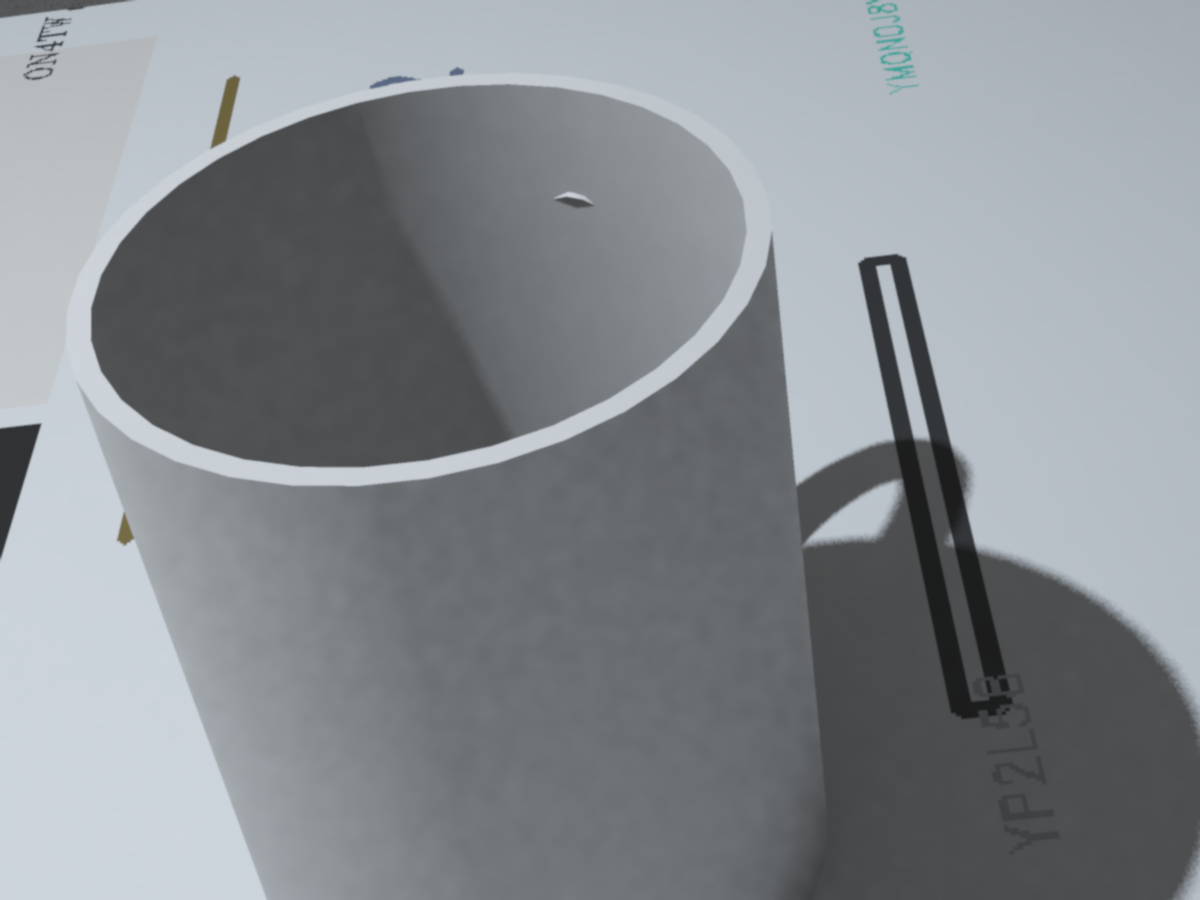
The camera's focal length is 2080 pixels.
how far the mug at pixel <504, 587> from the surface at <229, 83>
Around 322 mm

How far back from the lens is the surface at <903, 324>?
Around 410 mm

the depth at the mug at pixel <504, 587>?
Around 231 mm

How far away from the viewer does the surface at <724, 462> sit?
Around 242 mm

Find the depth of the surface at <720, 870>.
Around 277 mm

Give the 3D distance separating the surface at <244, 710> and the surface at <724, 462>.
Around 67 mm

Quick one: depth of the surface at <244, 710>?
Around 256 mm

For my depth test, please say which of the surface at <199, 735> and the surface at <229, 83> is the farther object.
The surface at <229, 83>

